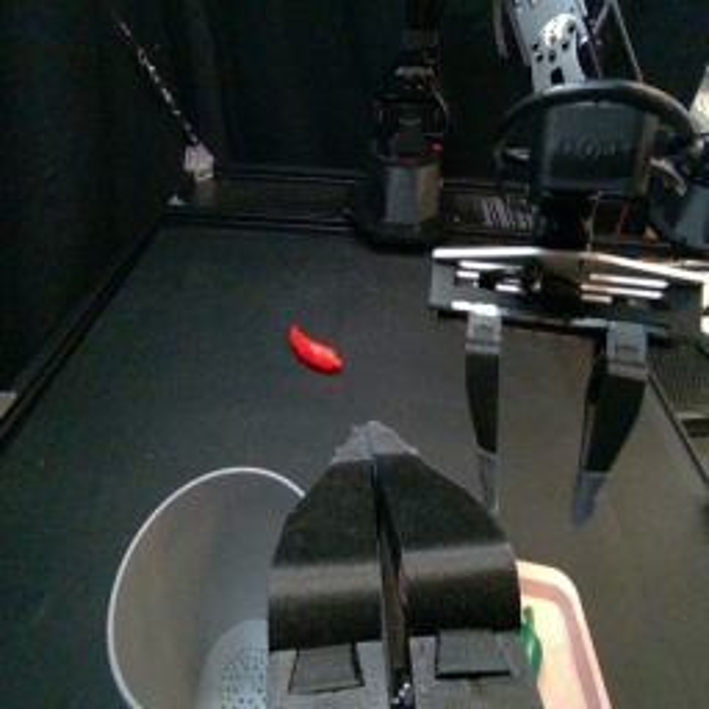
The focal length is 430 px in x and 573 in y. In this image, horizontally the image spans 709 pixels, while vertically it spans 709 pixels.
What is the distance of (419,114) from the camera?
0.737m

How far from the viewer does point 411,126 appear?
73.3 cm

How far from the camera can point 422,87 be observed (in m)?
0.712

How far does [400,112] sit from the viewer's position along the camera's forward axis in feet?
2.416

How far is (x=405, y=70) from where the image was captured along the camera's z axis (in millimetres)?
708

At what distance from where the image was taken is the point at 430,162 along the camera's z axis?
0.759m

